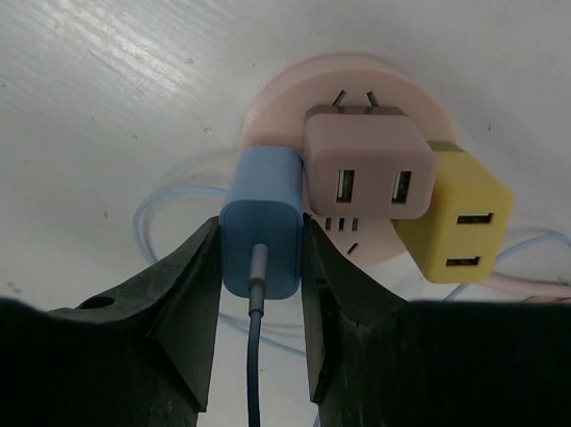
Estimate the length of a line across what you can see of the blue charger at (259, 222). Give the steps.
Actual size ≈ 2.7 cm
Opposite edges: (219, 222), (302, 222)
Size in pixels = 302 − 219 = 83 px
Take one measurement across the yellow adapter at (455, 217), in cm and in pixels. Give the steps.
Actual size ≈ 5.0 cm
Opposite edges: (427, 278), (480, 164)
Size in pixels = √((480 − 427)² + (278 − 164)²) = 126 px
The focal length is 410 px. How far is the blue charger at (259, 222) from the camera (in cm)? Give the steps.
Distance = focal length × actual size / size in pixels = 410 × 2.7 / 83 = 13.3 cm
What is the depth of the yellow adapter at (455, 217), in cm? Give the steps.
Distance = focal length × actual size / size in pixels = 410 × 5.0 / 126 = 16.3 cm
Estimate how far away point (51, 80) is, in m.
0.191
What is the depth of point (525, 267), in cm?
24.0
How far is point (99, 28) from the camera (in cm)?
18.0
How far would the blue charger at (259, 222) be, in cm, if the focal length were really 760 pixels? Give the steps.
Distance = focal length × actual size / size in pixels = 760 × 2.7 / 83 = 24.7 cm
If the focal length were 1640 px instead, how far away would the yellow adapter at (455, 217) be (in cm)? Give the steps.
Distance = focal length × actual size / size in pixels = 1640 × 5.0 / 126 = 65.1 cm
